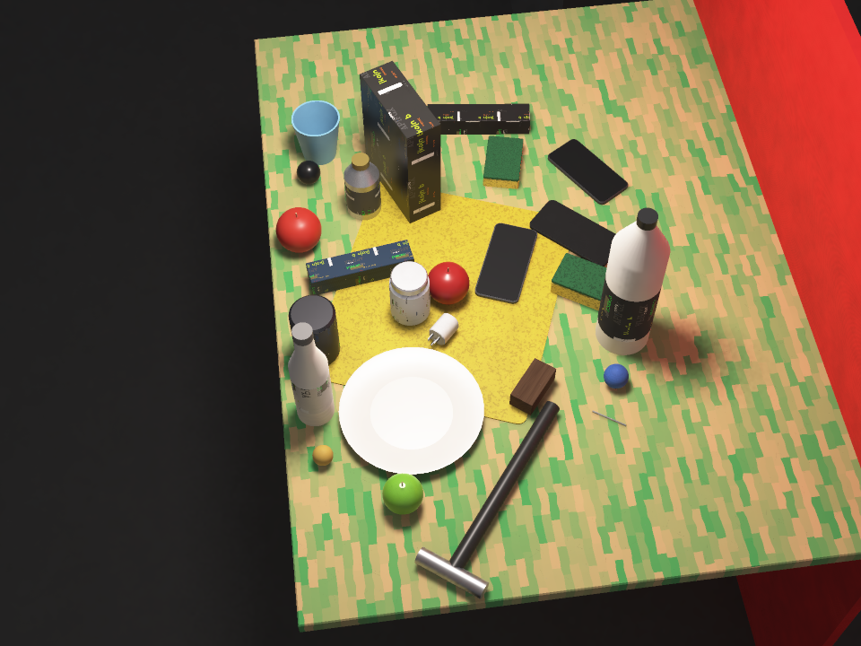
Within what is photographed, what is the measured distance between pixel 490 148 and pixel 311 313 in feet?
1.683

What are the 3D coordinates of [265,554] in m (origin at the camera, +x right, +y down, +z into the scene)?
(-0.358, 0.499, 2.673)

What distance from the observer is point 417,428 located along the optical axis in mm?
1942

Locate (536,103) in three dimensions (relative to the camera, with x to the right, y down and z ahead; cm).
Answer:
(20.0, -41.3, 232.7)

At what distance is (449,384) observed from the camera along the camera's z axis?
1.980 metres

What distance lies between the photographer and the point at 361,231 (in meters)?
2.160

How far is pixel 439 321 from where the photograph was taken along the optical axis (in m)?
2.015

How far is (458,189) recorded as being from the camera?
221.4 centimetres

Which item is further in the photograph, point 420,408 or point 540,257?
point 540,257

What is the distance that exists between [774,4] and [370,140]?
715mm

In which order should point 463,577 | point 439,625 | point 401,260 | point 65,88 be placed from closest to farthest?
point 463,577 < point 401,260 < point 439,625 < point 65,88

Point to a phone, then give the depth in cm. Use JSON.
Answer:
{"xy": [573, 232], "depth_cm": 214.5}

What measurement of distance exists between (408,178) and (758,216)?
62.5 cm

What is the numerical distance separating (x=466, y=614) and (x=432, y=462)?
0.805m

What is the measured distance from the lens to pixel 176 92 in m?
3.422

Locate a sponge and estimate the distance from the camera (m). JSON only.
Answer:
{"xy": [579, 281], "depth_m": 2.055}

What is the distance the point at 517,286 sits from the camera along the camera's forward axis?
2.084 m

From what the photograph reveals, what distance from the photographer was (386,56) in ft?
7.865

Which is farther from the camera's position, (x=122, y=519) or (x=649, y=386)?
(x=122, y=519)
